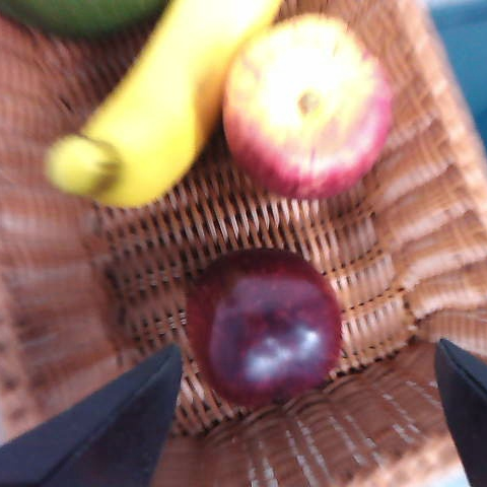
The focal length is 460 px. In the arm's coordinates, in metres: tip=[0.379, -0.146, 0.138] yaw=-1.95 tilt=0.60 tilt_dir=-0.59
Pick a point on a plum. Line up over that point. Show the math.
Plum: at (264, 326)
Going straight down, the gripper lands at: (296, 354)
Error right in the picture ≈ -0.012 m
Error up in the picture ≈ 0.010 m
Picture right, in the arm's axes = (cos(yaw), sin(yaw)) = (cos(-1.95), sin(-1.95)) = (-0.370, -0.929)
Picture up, in the arm's axes = (-sin(yaw), cos(yaw)) = (0.929, -0.370)
Move = error right × picture right + error up × picture up = -0.012 × (-0.370, -0.929) + 0.010 × (0.929, -0.370) = (0.014, 0.007) m
Target = tip + move = (0.379, -0.146) + (0.014, 0.007) = (0.393, -0.139) m
Distance to move = √(0.014² + 0.007²) = 0.016 m
Lined up to begin with (within 0.02 m)? 0.016 < 0.02, so yes
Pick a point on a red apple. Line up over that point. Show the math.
Red apple: at (308, 106)
Going straight down, the gripper lands at: (296, 354)
Error right in the picture ≈ 0.003 m
Error up in the picture ≈ 0.092 m
Picture right, in the arm's axes = (cos(yaw), sin(yaw)) = (cos(-1.95), sin(-1.95)) = (-0.370, -0.929)
Picture up, in the arm's axes = (-sin(yaw), cos(yaw)) = (0.929, -0.370)
Move = error right × picture right + error up × picture up = 0.003 × (-0.370, -0.929) + 0.092 × (0.929, -0.370) = (0.084, -0.037) m
Target = tip + move = (0.379, -0.146) + (0.084, -0.037) = (0.463, -0.183) m
Distance to move = √(0.084² + (-0.037)²) = 0.092 m
Lined up to begin with (within 0.02 m)? 0.092 ≥ 0.02, so no
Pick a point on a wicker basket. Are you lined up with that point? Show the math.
Wicker basket: at (464, 233)
Going straight down, the gripper lands at: (296, 354)
Error right in the picture ≈ 0.074 m
Error up in the picture ≈ 0.050 m
Picture right, in the arm's axes = (cos(yaw), sin(yaw)) = (cos(-1.95), sin(-1.95)) = (-0.370, -0.929)
Picture up, in the arm's axes = (-sin(yaw), cos(yaw)) = (0.929, -0.370)
Move = error right × picture right + error up × picture up = 0.074 × (-0.370, -0.929) + 0.050 × (0.929, -0.370) = (0.019, -0.087) m
Target = tip + move = (0.379, -0.146) + (0.019, -0.087) = (0.398, -0.233) m
Distance to move = √(0.019² + (-0.087)²) = 0.089 m
Lined up (within 0.02 m)? 0.089 ≥ 0.02, so no
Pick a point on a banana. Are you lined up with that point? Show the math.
Banana: at (155, 101)
Going straight down, the gripper lands at: (296, 354)
Error right in the picture ≈ -0.054 m
Error up in the picture ≈ 0.095 m
Picture right, in the arm's axes = (cos(yaw), sin(yaw)) = (cos(-1.95), sin(-1.95)) = (-0.370, -0.929)
Picture up, in the arm's axes = (-sin(yaw), cos(yaw)) = (0.929, -0.370)
Move = error right × picture right + error up × picture up = -0.054 × (-0.370, -0.929) + 0.095 × (0.929, -0.370) = (0.108, 0.015) m
Target = tip + move = (0.379, -0.146) + (0.108, 0.015) = (0.487, -0.131) m
Distance to move = √(0.108² + 0.015²) = 0.109 m
Lined up (within 0.02 m)? 0.109 ≥ 0.02, so no
